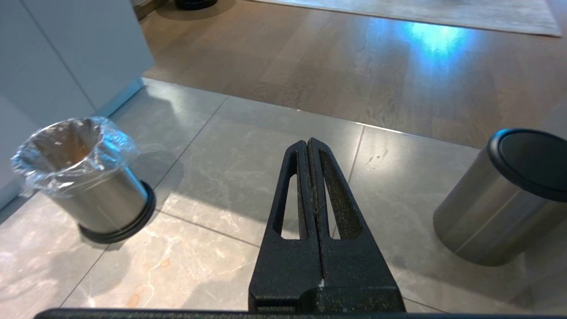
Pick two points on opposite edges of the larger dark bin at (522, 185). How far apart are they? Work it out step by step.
Real size ≈ 35.8 cm
Edges: (466, 259), (560, 137)
Size in the image = √((560 − 466)² + (259 − 137)²) = 154 px
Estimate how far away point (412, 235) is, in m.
0.783
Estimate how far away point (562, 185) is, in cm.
53.9
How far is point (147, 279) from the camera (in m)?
0.733
